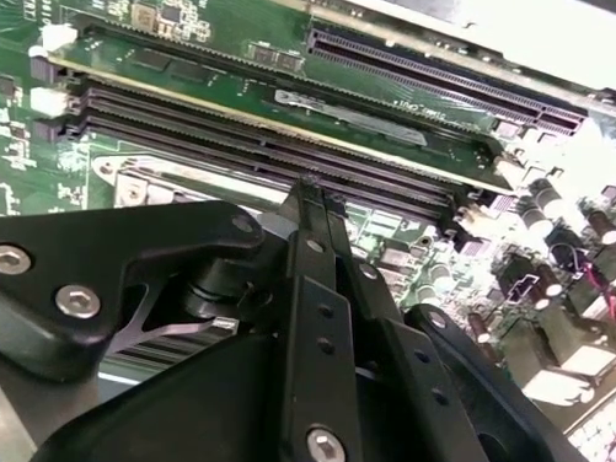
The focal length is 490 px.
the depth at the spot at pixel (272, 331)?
In this image, the depth of the spot at pixel (272, 331) is roughly 9.1 centimeters.

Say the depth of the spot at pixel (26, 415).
The spot at pixel (26, 415) appears at a camera distance of 6.1 centimeters.

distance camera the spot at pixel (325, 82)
The estimated depth of the spot at pixel (325, 82) from the camera is 15.9 centimeters.

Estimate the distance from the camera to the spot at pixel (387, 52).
The camera is separated from the spot at pixel (387, 52) by 14.3 centimeters.

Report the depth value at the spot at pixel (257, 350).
The camera is separated from the spot at pixel (257, 350) by 8.3 centimeters.

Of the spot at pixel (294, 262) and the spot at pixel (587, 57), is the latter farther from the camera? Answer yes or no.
no

